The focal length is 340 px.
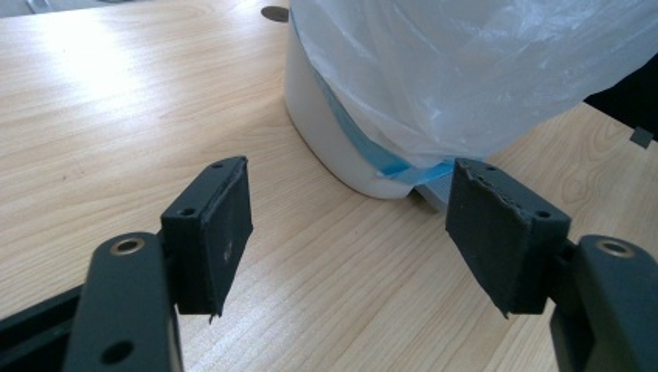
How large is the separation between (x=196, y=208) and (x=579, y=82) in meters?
0.184

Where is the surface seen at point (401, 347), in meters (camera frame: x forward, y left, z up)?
(0.200, -0.043, -0.097)

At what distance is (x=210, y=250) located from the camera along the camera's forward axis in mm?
77

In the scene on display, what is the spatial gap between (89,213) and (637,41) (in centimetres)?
31.6

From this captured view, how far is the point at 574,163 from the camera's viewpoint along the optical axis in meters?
0.363

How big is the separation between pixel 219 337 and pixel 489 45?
0.641 feet

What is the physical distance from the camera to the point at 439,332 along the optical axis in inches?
8.31

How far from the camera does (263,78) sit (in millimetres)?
352

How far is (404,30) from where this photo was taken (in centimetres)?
14.5

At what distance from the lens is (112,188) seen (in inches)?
9.15

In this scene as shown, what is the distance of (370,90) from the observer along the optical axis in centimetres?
18.3

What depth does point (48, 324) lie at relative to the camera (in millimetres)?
63

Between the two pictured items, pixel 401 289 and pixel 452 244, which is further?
pixel 452 244

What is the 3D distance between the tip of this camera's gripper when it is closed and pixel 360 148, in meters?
0.125

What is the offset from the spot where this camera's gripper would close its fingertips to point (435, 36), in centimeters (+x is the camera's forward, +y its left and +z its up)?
(2.9, -3.5, 6.5)

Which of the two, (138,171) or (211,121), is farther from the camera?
(211,121)

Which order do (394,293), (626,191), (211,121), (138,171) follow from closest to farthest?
1. (394,293)
2. (138,171)
3. (211,121)
4. (626,191)

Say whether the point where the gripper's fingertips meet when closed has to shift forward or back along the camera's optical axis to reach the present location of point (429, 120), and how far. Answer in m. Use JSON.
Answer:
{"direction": "forward", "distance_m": 0.059}

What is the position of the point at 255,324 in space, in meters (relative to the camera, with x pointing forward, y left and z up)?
(0.193, 0.042, -0.080)

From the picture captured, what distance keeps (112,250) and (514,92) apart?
0.574 feet

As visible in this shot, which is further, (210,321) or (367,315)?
(367,315)

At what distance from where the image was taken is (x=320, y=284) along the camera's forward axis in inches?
8.52

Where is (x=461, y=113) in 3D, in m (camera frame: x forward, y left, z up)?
(0.171, -0.067, 0.037)

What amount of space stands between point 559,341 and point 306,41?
0.543 ft

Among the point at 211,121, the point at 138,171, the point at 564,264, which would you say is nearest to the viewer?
the point at 564,264

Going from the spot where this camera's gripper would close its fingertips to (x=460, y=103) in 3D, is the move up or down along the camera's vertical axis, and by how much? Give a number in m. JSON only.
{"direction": "up", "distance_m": 0.043}

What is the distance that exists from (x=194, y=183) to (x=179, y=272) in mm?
24
